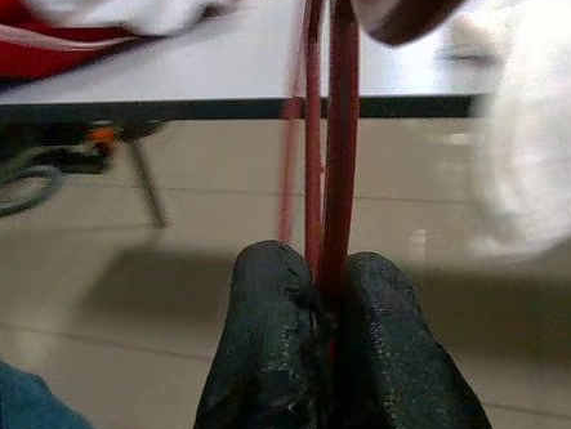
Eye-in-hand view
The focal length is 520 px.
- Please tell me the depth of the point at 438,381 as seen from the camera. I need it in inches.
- 2.4 in
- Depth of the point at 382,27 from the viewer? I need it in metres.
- 0.061 m
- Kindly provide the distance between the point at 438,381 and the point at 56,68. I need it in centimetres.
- 43.5 cm
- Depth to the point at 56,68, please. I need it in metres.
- 0.421 m
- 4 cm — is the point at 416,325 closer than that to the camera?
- No
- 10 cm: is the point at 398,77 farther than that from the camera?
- Yes
